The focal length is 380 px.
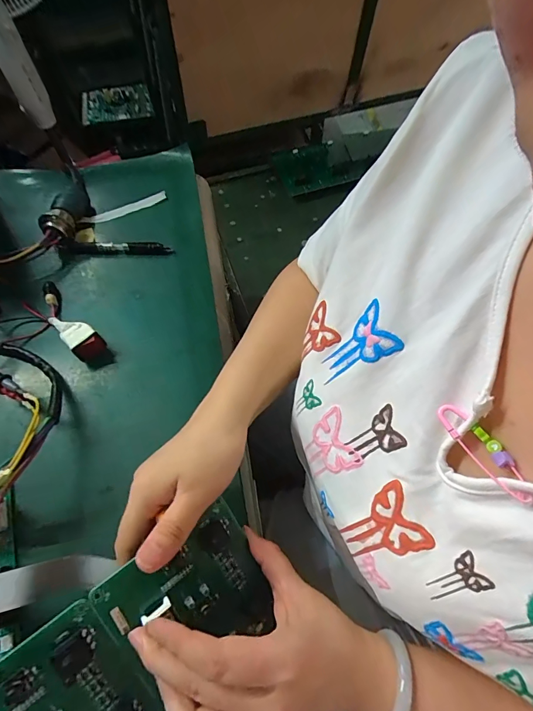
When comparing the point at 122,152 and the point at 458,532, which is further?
the point at 122,152

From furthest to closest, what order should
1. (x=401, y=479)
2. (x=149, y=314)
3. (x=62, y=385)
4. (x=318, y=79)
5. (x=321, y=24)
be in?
(x=318, y=79), (x=321, y=24), (x=149, y=314), (x=62, y=385), (x=401, y=479)

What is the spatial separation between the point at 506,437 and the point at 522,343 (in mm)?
48

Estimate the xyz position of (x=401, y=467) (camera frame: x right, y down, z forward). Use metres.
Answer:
(0.083, 0.069, 0.232)

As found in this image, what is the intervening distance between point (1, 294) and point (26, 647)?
0.389 m

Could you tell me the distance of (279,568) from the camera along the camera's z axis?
0.274 meters

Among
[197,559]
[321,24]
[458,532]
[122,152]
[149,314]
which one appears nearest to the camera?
[458,532]

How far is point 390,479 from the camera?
23.8cm

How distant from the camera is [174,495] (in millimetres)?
262

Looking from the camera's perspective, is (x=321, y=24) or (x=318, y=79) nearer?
(x=321, y=24)

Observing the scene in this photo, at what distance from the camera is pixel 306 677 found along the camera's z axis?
217 mm

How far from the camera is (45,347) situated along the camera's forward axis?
42.6 centimetres

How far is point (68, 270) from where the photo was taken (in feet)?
1.552

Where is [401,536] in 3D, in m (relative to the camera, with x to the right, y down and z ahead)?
(0.082, 0.110, 0.230)

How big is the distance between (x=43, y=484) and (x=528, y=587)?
1.255ft

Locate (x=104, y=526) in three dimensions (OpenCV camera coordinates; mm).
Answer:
(-149, 158, 349)

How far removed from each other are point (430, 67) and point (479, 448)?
1.009 m

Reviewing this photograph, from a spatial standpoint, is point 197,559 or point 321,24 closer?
point 197,559

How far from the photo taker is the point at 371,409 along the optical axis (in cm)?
25.5

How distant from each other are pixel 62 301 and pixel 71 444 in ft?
0.570

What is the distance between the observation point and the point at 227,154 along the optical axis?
114.7 cm

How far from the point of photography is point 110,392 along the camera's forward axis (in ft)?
1.325

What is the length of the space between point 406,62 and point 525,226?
90.8 centimetres
